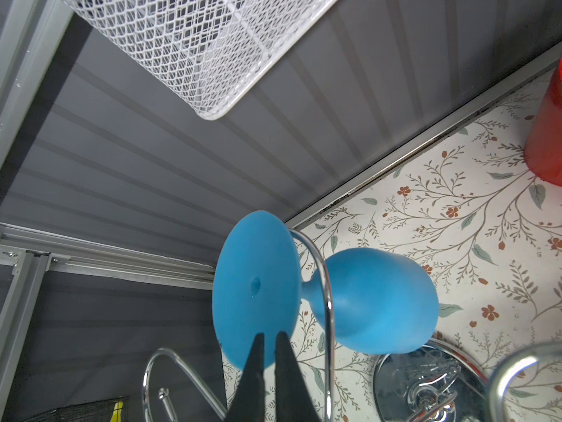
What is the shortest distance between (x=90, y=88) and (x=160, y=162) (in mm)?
118

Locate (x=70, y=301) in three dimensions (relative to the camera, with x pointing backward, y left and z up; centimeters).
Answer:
(-40.3, 37.7, -15.2)

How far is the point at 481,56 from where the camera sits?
0.361m

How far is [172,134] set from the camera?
31.8 cm

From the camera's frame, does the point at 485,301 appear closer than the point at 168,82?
No

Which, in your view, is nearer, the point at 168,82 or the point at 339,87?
the point at 168,82

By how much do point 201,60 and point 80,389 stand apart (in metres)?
0.497

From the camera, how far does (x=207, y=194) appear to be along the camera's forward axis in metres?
0.431

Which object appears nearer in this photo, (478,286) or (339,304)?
(339,304)

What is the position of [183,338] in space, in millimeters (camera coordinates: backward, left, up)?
(-541, 228, -277)

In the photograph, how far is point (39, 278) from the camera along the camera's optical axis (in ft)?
1.205

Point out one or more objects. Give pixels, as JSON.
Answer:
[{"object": "blue wine glass", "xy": [377, 300]}, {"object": "rack wire", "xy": [330, 310]}]

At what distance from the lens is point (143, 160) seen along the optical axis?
0.337m

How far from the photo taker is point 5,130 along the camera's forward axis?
0.736ft

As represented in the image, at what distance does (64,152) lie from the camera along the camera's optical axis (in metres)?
0.294

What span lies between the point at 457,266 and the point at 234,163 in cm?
36.3

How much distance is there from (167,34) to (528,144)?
1.414 ft

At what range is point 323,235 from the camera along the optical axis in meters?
0.489
